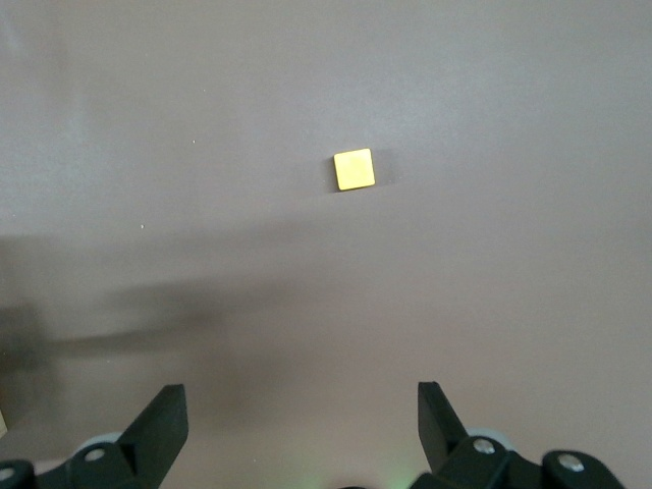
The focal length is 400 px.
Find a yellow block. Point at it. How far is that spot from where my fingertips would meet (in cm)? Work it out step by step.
Where the fingertips would meet: pixel (302, 389), depth ≈ 16.4 cm
Yellow block: pixel (354, 168), depth ≈ 53.9 cm
Ahead = object depth - fingertip depth = 53.9 - 16.4 = 37.5 cm
Right of the fingertips ≈ 4.6 cm
Down from the fingertips ≈ -16.6 cm
Distance = √(ahead² + right² + down²) = √(37.5² + 4.6² + (-16.6)²) = 41.3 cm
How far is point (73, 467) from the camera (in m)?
0.100
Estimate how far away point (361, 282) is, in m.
0.619
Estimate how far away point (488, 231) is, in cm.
60.2
